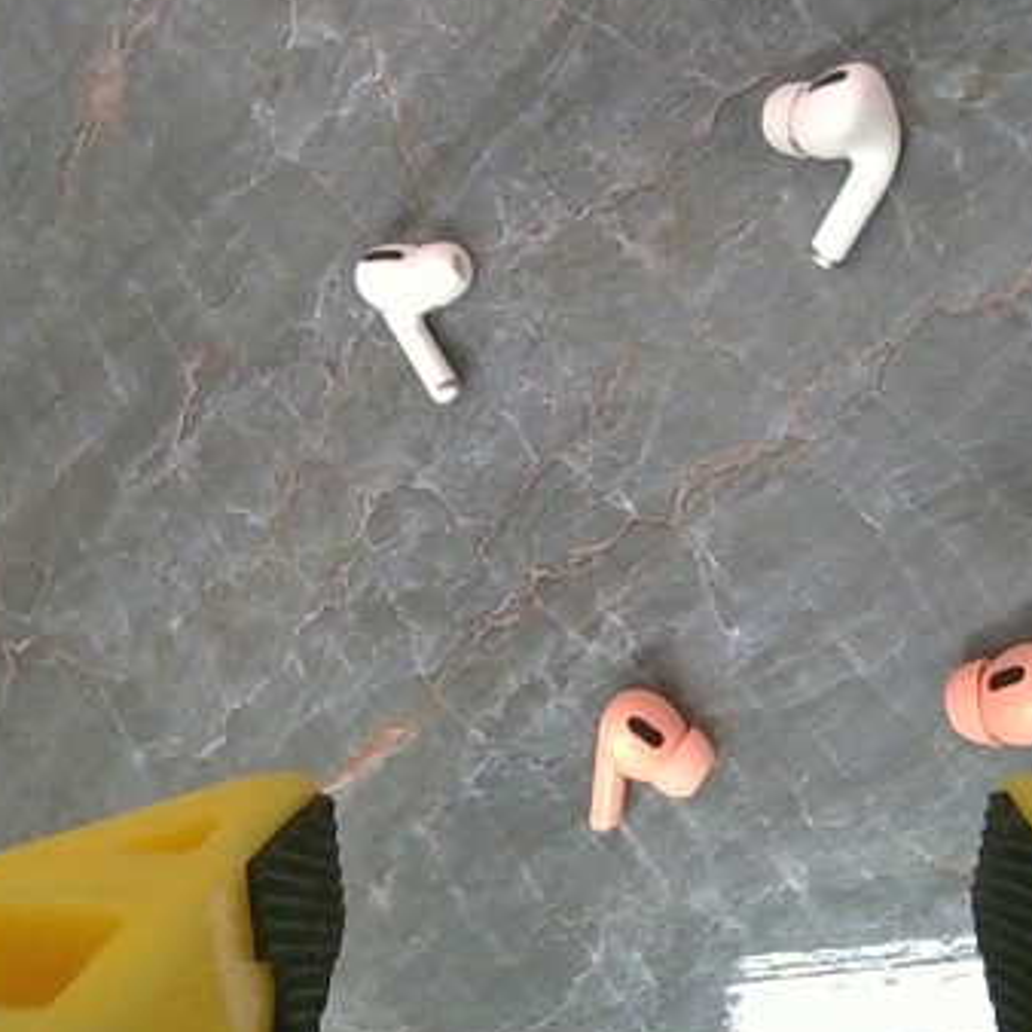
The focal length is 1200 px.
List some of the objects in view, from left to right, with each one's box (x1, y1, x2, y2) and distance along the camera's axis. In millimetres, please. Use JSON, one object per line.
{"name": "white wireless earbud", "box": [354, 241, 473, 403], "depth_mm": 233}
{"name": "orange wireless earbud", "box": [589, 690, 714, 830], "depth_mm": 215}
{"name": "white wireless earbud", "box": [760, 61, 901, 269], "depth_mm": 188}

